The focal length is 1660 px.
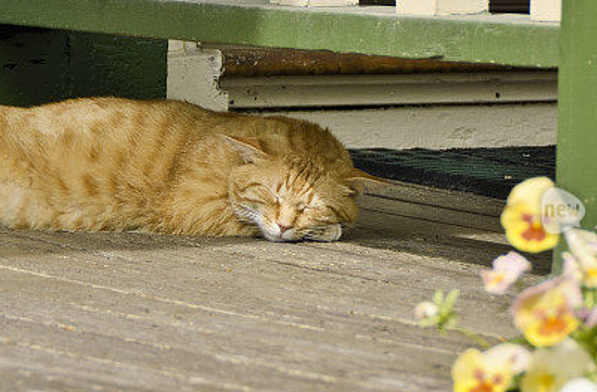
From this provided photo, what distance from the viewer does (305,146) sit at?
4291mm

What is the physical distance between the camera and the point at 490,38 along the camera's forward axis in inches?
127

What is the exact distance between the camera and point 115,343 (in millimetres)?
2781

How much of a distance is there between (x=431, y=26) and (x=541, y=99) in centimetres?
256

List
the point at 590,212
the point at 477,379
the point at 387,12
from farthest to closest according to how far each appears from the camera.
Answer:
1. the point at 387,12
2. the point at 590,212
3. the point at 477,379

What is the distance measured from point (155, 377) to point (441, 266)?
4.14 feet

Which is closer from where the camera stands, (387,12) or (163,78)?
(387,12)

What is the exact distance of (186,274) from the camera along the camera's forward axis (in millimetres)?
3482

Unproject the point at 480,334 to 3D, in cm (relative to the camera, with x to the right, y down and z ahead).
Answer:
(31, 24, 283)

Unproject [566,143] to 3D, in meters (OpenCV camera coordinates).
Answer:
(0.48, -0.09, 2.96)

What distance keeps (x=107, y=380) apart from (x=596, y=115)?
3.26ft

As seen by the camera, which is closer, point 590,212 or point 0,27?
point 590,212

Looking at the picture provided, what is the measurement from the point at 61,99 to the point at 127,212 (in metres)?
0.82

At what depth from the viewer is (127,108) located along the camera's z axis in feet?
14.4

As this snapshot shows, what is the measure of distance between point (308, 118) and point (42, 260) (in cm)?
204

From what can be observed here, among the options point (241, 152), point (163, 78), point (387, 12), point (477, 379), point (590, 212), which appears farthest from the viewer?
point (163, 78)

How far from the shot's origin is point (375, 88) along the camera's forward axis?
5601 mm

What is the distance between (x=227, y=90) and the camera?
533 cm

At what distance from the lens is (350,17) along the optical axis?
3.55 m

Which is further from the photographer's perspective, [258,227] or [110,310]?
[258,227]

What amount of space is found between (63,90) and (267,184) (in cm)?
105

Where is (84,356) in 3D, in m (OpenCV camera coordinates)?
(-0.35, 0.26, 2.67)

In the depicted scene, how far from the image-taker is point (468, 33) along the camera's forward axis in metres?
3.28
